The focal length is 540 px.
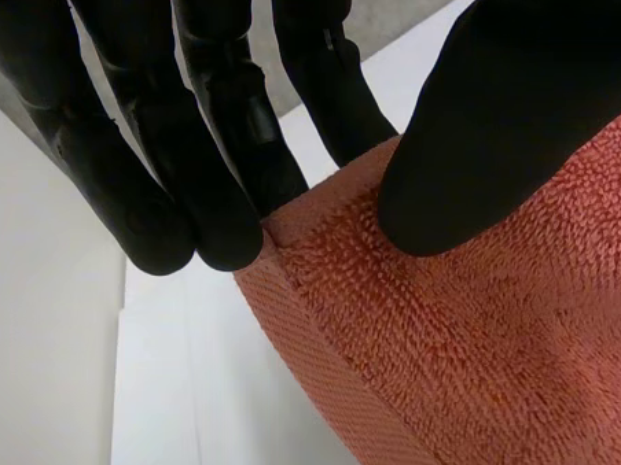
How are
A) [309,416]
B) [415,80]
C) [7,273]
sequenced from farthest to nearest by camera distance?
[415,80] → [7,273] → [309,416]

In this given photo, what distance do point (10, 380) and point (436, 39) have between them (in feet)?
1.641

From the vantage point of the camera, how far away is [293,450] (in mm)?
289

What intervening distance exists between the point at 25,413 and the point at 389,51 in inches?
19.58

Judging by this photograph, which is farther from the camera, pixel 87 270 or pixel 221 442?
pixel 87 270

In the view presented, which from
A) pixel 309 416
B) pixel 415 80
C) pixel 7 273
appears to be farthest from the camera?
pixel 415 80

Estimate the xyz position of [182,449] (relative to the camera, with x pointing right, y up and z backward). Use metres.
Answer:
(-0.082, -0.139, -0.333)

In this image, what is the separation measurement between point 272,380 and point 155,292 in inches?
8.02

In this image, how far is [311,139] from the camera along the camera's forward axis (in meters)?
0.564

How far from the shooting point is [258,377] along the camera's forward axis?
1.134ft

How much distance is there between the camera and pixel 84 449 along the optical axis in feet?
1.183

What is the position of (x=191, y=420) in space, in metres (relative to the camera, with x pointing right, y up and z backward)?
(-0.079, -0.125, -0.348)

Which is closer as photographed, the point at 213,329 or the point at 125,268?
the point at 213,329

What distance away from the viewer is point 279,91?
2.011ft

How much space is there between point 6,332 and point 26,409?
5.9 cm

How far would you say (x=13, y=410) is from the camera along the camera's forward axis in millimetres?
323

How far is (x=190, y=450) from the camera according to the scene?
32.9cm

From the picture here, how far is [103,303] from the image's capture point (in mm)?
497

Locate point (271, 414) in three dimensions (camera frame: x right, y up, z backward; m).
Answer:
(-0.024, -0.110, -0.317)

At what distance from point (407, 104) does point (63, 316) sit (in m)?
0.358

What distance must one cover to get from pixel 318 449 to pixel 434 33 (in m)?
0.462

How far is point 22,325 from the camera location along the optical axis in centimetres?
37.8

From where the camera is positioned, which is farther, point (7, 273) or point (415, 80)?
point (415, 80)
